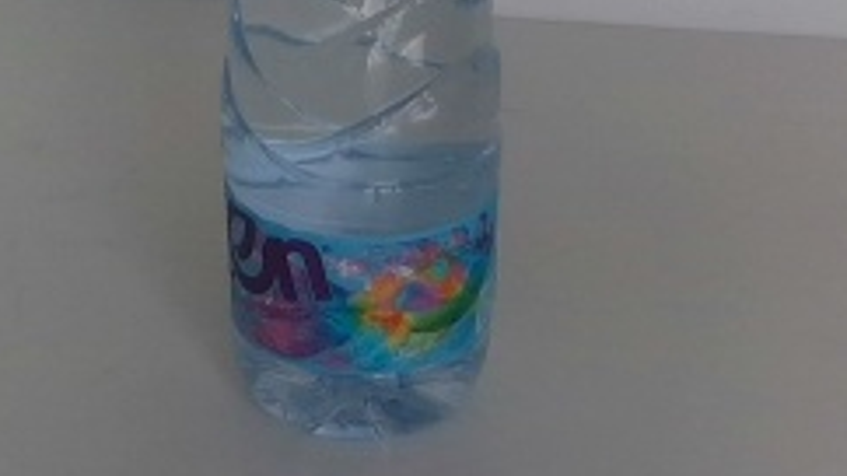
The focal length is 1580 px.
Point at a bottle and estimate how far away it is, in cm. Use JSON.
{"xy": [362, 57], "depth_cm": 33.7}
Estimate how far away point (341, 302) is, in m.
0.363
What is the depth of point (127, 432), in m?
0.391
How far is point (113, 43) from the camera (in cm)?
60.5
